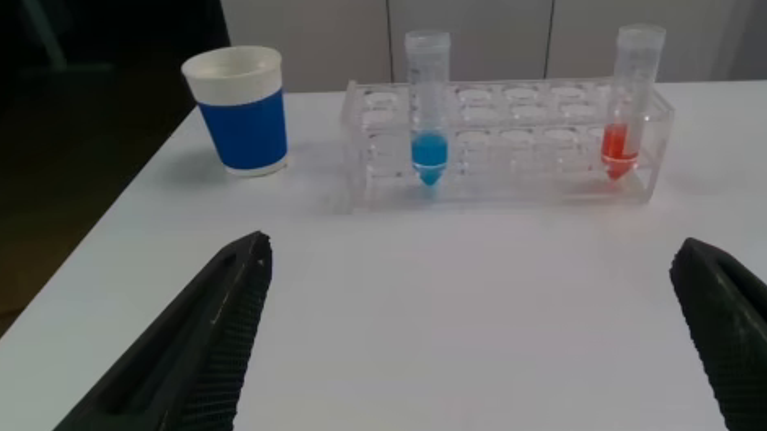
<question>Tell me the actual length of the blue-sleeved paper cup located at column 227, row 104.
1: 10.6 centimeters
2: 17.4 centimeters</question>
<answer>1</answer>
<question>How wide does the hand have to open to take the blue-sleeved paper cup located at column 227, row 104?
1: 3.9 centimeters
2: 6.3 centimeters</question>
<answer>2</answer>
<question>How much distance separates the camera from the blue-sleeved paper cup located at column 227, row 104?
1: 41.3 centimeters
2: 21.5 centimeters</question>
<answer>1</answer>
